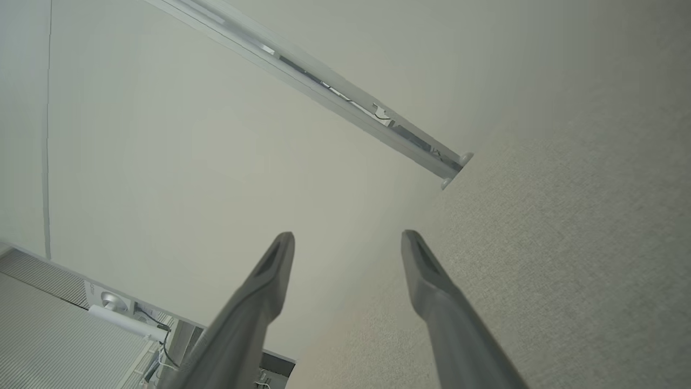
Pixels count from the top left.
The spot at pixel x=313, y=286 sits 94 centimeters from the camera.
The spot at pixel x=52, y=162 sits 77 centimeters from the camera.
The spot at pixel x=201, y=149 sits 72 centimeters from the camera.
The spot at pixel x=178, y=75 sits 63 centimeters from the camera.
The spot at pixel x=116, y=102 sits 67 centimeters from the camera.
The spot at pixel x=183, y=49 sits 60 centimeters from the camera.
